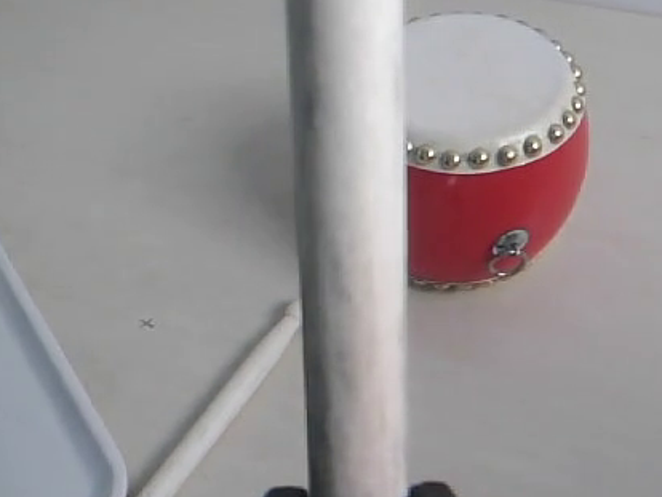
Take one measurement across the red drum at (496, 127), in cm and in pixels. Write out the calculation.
Actual size: about 13.9 cm
Edges: (495, 16), (499, 278)
Apparent size = sqrt((499 - 495)^2 + (278 - 16)^2) = 262 px
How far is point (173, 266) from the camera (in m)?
0.472
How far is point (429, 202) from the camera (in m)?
0.386
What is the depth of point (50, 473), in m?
0.393
